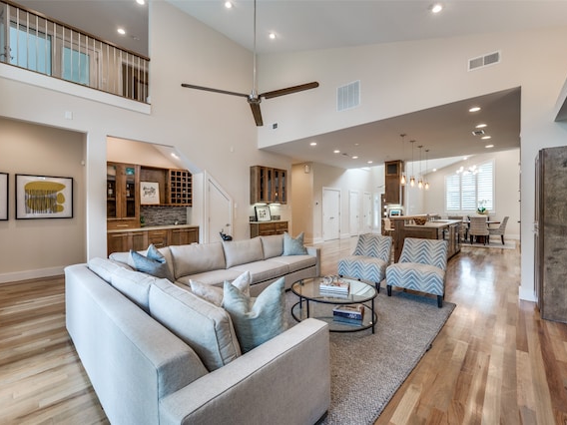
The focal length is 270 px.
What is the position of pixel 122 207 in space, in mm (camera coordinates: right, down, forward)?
(-3309, -113, 5464)

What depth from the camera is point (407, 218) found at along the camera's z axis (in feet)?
22.0

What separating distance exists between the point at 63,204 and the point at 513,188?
13925mm

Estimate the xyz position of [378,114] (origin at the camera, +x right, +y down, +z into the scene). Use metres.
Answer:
(1.69, -1.76, 4.90)

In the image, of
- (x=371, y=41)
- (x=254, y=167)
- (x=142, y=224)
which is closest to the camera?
(x=371, y=41)

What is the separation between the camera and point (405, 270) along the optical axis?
373 cm

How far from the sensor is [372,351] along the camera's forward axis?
2439 millimetres

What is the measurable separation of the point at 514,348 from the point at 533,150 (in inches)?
103

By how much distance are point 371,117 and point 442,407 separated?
442cm

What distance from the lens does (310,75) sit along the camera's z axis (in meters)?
5.99

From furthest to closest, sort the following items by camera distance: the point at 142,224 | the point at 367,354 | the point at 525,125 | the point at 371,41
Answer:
the point at 142,224 → the point at 371,41 → the point at 525,125 → the point at 367,354

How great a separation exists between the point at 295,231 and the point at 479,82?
22.6ft

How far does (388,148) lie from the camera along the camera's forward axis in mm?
7117

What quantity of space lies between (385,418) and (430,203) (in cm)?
1253

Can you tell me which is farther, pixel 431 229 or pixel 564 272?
pixel 431 229

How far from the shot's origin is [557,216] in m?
3.17

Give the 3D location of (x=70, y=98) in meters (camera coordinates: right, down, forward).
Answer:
(-3.33, -1.78, 4.14)

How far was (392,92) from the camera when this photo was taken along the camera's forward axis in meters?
4.73

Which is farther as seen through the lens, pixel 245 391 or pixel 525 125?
pixel 525 125

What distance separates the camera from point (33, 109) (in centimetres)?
382

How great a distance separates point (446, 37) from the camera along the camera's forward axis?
419cm

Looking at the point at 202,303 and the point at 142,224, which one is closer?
the point at 202,303

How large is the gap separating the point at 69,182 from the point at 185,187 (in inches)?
87.9
